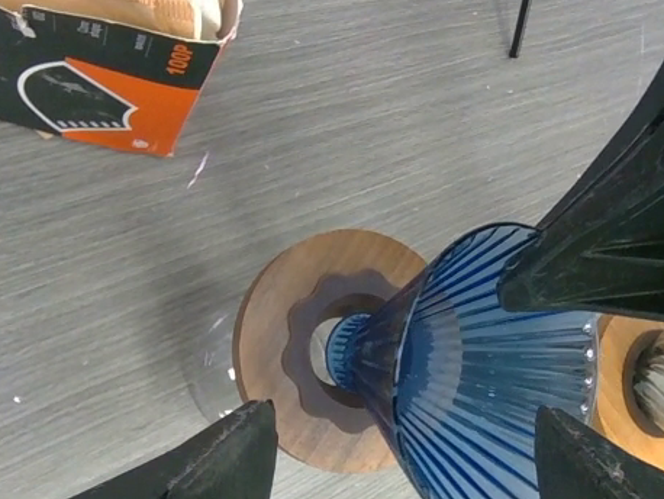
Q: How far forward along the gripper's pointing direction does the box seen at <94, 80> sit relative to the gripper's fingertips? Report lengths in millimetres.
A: 182
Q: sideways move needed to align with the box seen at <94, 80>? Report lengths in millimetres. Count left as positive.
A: +138
